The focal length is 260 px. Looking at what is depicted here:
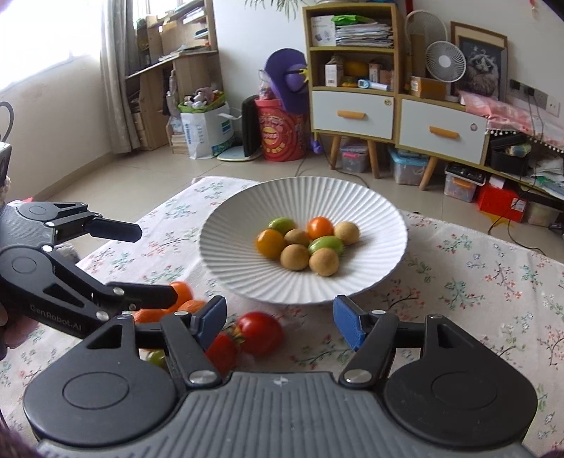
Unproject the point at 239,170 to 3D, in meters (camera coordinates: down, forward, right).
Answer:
(-0.359, 1.323, -0.211)

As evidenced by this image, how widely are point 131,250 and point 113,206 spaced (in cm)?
111.6

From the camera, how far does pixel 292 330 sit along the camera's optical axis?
209 millimetres

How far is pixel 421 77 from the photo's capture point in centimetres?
73.8

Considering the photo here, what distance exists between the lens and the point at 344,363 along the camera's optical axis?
0.18 metres

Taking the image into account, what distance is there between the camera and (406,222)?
303 millimetres

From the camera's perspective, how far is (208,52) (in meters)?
1.33

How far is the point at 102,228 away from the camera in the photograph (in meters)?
0.20

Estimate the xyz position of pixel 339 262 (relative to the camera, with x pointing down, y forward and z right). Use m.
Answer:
(0.022, 0.245, 0.057)

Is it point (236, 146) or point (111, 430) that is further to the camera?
point (236, 146)

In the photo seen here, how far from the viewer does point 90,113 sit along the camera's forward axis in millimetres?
1566

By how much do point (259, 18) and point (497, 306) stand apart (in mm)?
1610

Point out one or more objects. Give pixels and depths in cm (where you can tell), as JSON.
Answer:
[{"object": "small green fruit", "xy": [154, 357]}, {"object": "red tomato", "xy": [259, 332], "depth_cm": 18.1}, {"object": "white ribbed plate", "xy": [246, 282], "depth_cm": 21.5}]

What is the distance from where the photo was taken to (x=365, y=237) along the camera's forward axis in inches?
10.34

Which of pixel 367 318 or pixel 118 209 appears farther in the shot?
pixel 118 209

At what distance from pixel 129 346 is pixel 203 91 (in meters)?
1.61

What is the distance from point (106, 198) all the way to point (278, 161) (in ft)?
3.36
